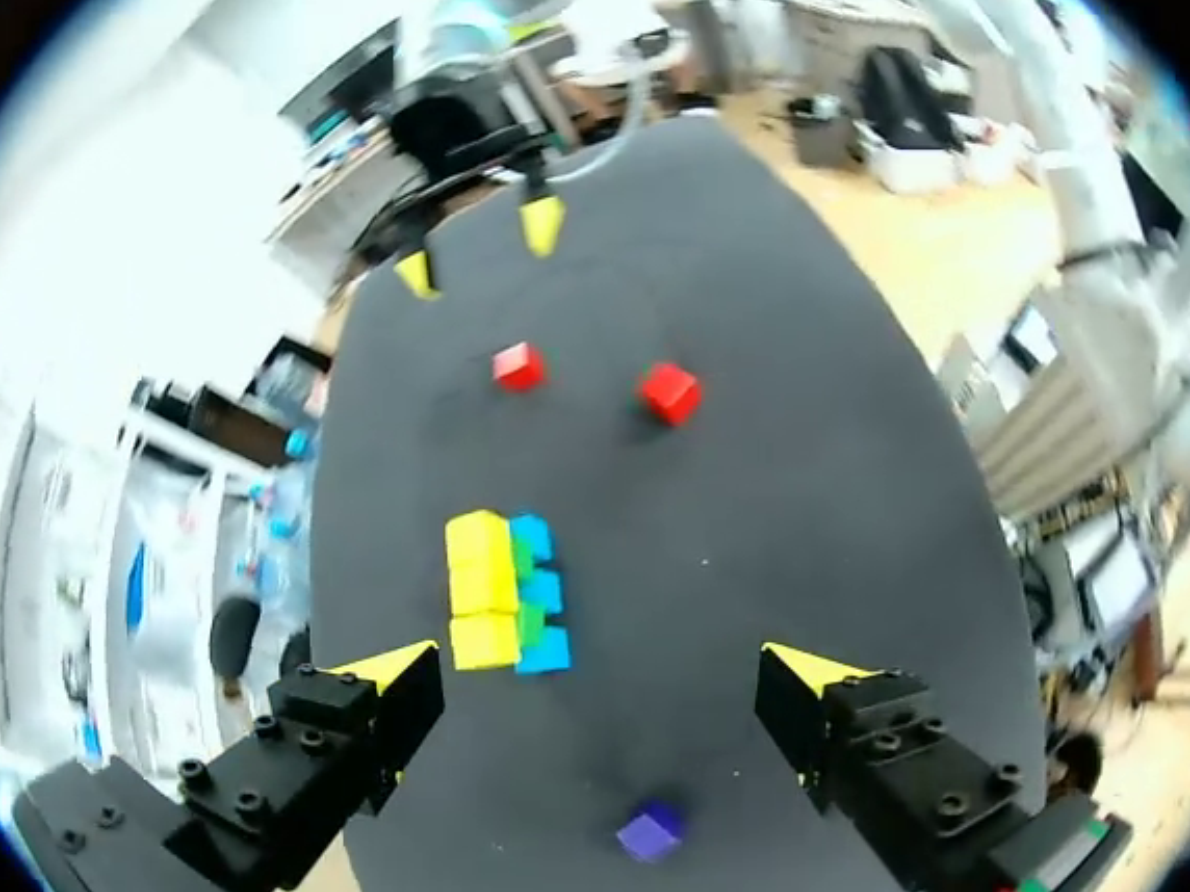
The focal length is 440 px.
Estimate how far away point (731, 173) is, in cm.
41.1
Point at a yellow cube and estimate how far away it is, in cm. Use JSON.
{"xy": [485, 641], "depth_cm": 24.1}
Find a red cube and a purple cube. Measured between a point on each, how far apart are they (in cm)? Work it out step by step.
Red cube: at (670, 387), depth ~ 31.4 cm
Purple cube: at (652, 834), depth ~ 21.7 cm
Gap across the image ~ 30.0 cm
Depth gap = 31.4 - 21.7 = 9.7 cm
Straight-line distance = sqrt(gap across the image**2 + depth gap**2) = sqrt(30.0**2 + 9.7**2) = 31.5 cm
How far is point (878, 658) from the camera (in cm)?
22.9
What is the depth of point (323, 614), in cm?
42.7
